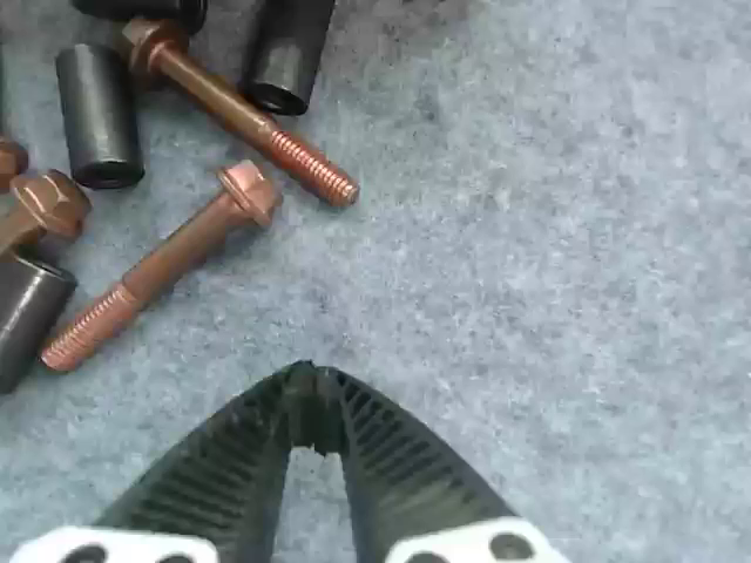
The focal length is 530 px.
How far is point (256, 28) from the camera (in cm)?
14.9
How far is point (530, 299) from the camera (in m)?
0.14
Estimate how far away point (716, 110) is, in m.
0.14
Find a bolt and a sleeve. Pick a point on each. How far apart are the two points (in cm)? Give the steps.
Bolt: pixel (164, 266), depth: about 13.1 cm
Sleeve: pixel (99, 115), depth: about 13.4 cm
Difference across the image: about 4.2 cm
Depth difference = 13.4 - 13.1 = 0.3 cm
Total distance = sqrt(difference across the image^2 + depth difference^2) = sqrt(4.2^2 + 0.3^2) = 4.2 cm
